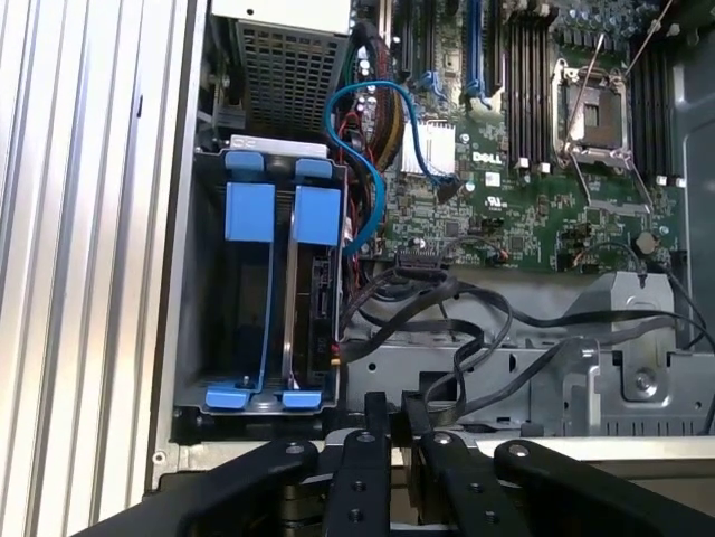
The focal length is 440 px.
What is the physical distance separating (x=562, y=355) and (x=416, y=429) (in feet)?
0.51

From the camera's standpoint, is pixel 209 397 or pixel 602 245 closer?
pixel 209 397

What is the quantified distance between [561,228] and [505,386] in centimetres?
17.7

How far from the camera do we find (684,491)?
211 millimetres

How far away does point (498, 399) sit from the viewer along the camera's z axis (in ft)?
0.86

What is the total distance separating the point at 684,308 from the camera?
388 millimetres

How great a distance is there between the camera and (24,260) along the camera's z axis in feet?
1.03

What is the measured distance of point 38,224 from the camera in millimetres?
320

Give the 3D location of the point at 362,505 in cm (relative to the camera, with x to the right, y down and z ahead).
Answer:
(0.1, 4.3, 8.2)

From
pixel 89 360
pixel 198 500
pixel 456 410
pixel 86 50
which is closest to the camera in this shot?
pixel 198 500

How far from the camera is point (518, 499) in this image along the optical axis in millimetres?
99

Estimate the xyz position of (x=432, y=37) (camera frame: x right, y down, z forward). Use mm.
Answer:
(64, -200, 371)

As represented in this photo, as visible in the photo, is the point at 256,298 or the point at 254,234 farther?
the point at 256,298

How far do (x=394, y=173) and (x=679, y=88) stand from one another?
293 mm

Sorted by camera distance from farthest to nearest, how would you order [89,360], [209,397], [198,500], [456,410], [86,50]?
[86,50], [89,360], [456,410], [209,397], [198,500]

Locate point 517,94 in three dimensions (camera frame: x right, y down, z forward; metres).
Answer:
(0.139, -0.155, 0.380)

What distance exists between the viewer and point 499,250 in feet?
1.15

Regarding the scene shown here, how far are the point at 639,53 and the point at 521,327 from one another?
0.872 ft

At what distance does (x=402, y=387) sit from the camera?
0.856 feet

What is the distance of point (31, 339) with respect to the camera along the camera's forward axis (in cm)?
31.1

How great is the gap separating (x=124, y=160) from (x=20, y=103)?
0.08 meters

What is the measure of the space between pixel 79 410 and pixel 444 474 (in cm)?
31.4

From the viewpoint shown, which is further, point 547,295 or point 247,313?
point 547,295
